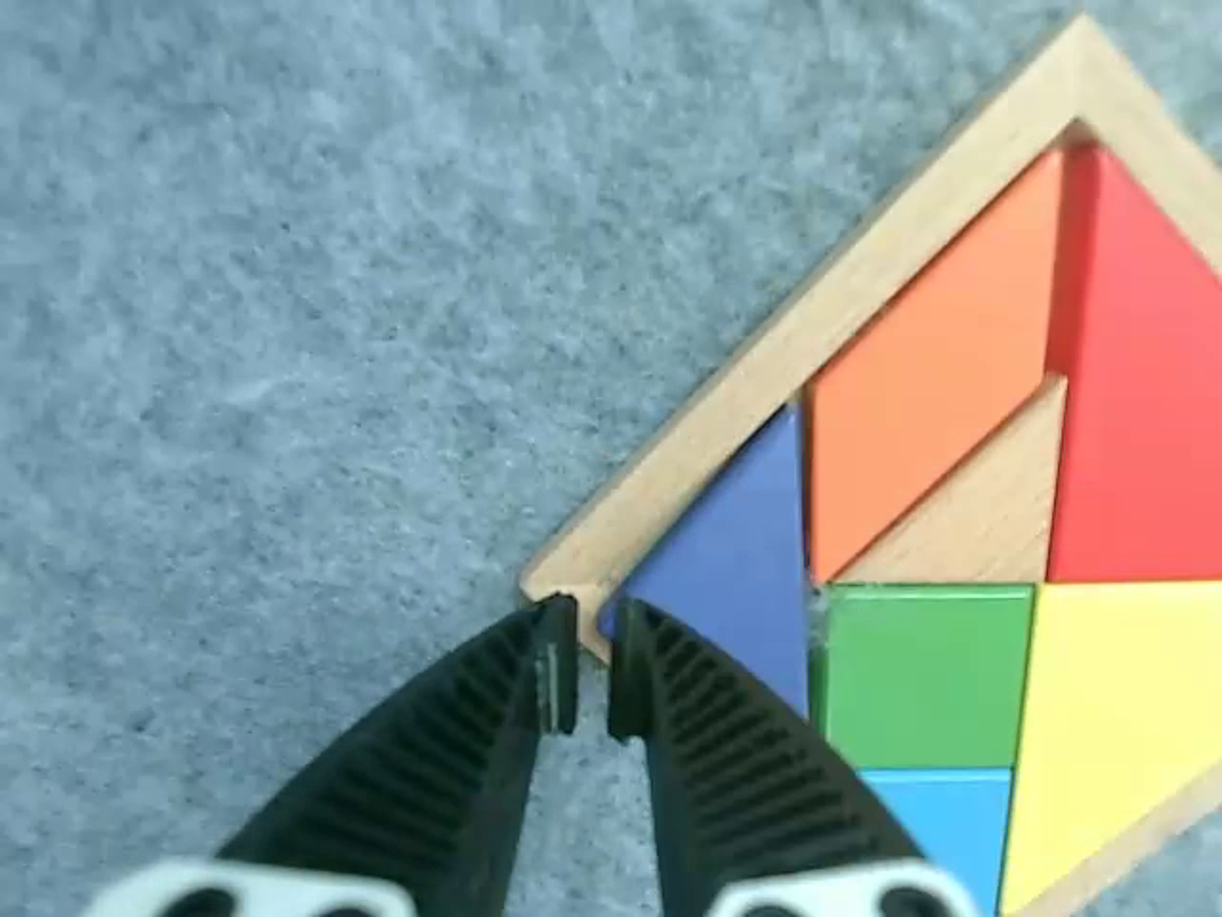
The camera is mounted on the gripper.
The move from the dark blue triangle seen at x=736, y=562 to the yellow triangle seen at x=1117, y=726 in camera left/right, up/down and forward/back is 7 cm right, 3 cm down and 1 cm forward.
Left/right direction to push the red triangle seen at x=1146, y=383 to the square wooden tray seen at x=669, y=449: left.
The photo shows the red triangle seen at x=1146, y=383, relative to the orange parallelogram, on the right.
Which way the dark blue triangle seen at x=736, y=562 moves to reach the green square, left or right in the image: right.
The answer for where the green square is vertically in the image relative to the red triangle seen at x=1146, y=383 is down.
